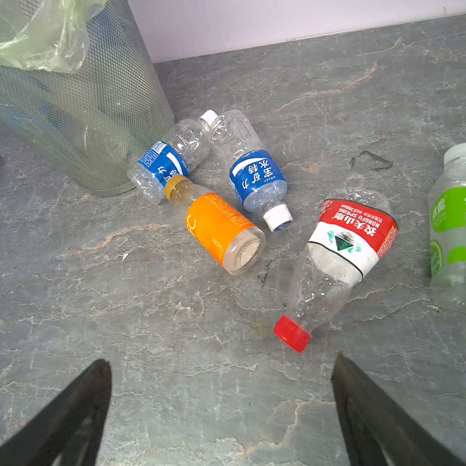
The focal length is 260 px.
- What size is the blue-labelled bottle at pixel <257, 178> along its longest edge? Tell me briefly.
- Estimated 163 mm.
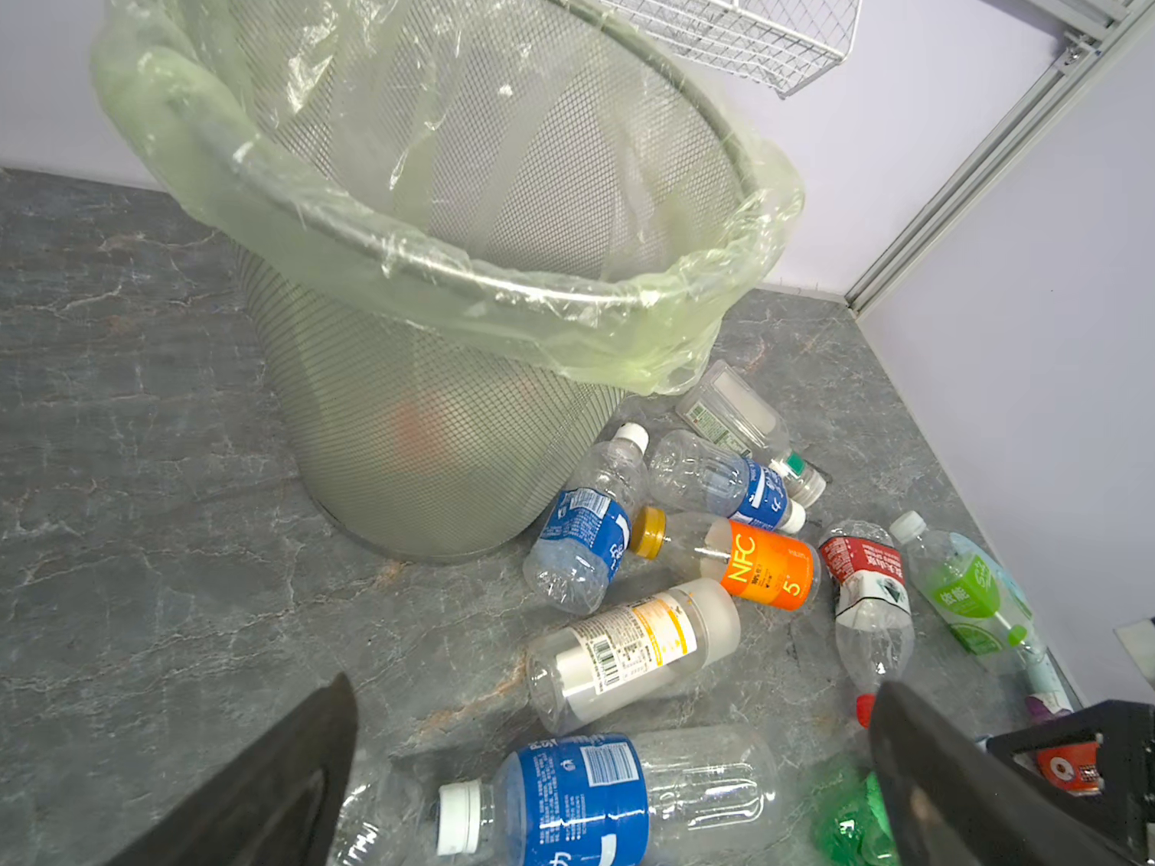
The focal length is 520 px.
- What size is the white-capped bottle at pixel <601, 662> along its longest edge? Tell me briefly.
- Estimated 161 mm.
